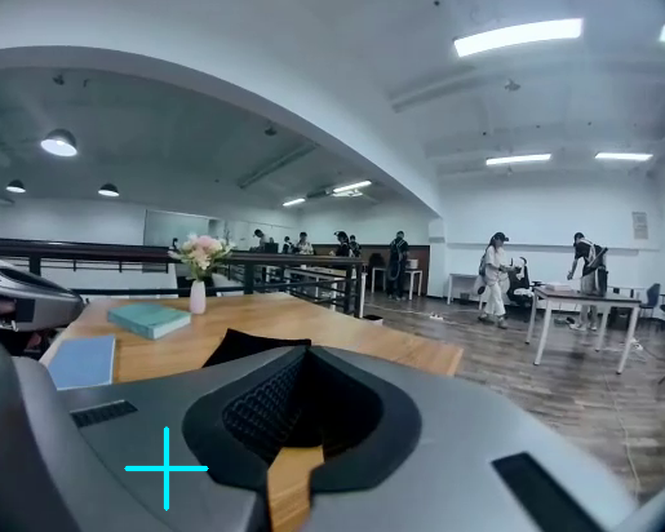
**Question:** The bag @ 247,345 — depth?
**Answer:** 1.5 ft

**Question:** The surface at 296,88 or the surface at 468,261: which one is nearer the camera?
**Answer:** the surface at 296,88

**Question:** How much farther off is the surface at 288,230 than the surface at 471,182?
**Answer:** 4.8 ft

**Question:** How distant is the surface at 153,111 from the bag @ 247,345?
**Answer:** 13.5 ft

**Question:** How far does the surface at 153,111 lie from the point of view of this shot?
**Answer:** 6.1 ft

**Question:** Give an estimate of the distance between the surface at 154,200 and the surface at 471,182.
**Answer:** 26.2 ft

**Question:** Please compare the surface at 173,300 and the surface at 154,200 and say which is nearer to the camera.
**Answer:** the surface at 173,300

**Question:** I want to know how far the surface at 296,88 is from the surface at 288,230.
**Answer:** 14.4 ft

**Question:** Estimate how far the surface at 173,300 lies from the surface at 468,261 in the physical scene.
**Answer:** 17.3 ft

